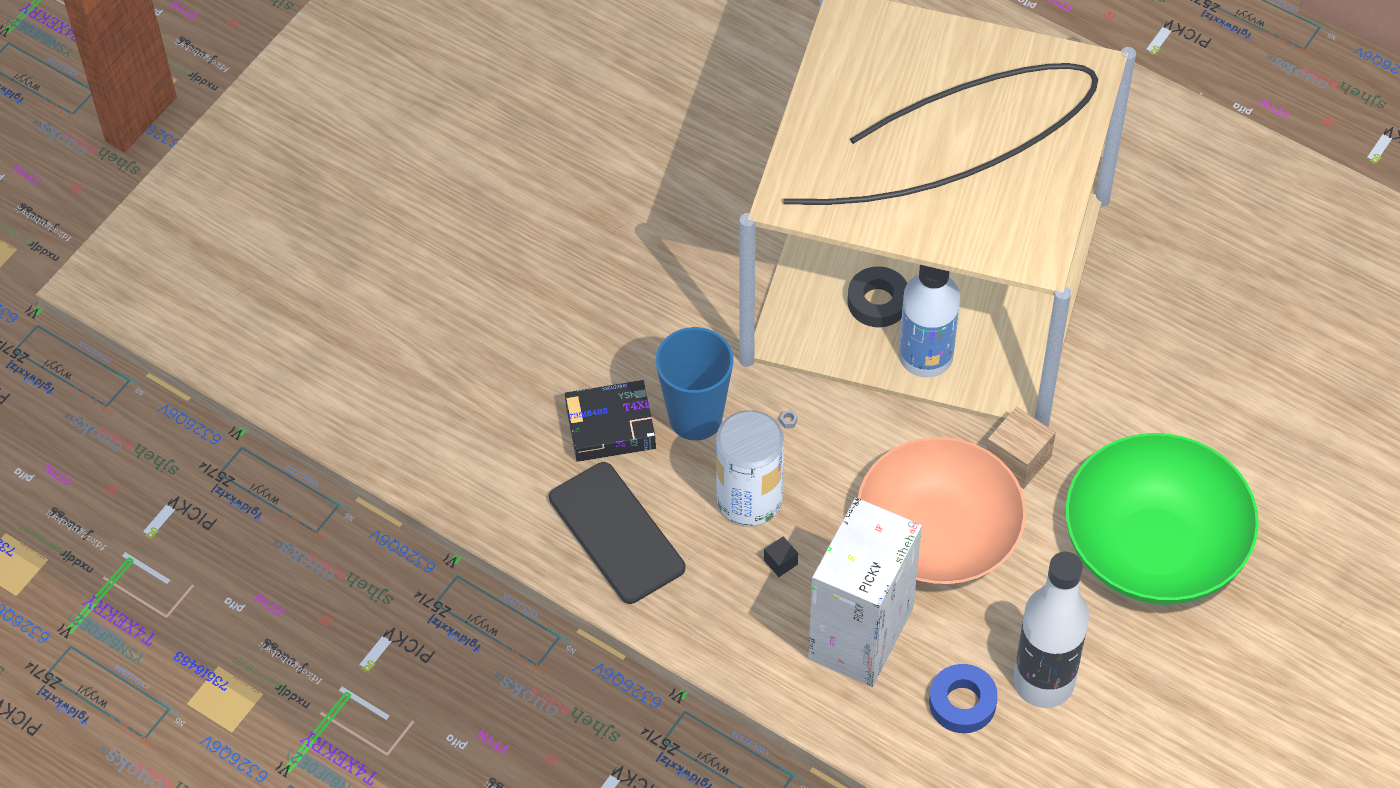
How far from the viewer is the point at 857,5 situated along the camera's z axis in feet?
10.012

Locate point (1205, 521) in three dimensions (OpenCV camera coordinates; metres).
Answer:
(0.505, 0.127, 3.014)

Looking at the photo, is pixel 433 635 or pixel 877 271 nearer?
pixel 877 271

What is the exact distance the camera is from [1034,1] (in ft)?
14.355

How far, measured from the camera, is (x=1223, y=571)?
296.7cm

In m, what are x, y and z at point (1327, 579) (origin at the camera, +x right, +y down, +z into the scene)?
(0.621, 0.184, 2.986)

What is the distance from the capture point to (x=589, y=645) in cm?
383.1

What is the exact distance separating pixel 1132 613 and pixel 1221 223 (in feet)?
1.590

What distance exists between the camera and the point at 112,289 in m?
3.184

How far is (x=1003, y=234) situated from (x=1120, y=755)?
511 millimetres

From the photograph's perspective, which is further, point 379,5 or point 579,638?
point 579,638

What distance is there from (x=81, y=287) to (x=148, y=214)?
112mm

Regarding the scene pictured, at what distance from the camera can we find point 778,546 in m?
2.985

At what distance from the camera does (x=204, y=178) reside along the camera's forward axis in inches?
128.31

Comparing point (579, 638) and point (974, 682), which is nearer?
point (974, 682)

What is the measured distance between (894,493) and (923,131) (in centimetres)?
36.4

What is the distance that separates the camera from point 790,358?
3.120 meters
